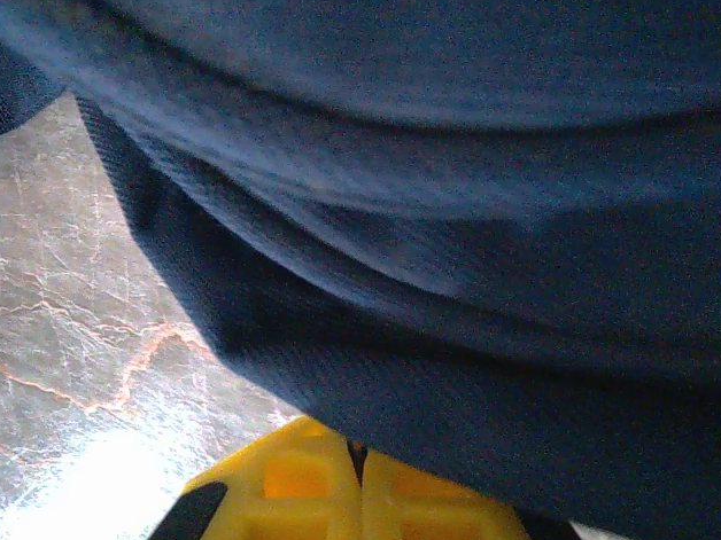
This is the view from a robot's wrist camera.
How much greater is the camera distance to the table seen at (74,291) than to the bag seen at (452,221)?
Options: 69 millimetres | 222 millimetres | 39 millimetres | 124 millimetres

69 millimetres

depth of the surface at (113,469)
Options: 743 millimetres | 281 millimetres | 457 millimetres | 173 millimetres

173 millimetres

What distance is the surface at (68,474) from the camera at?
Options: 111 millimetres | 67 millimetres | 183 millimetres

183 millimetres

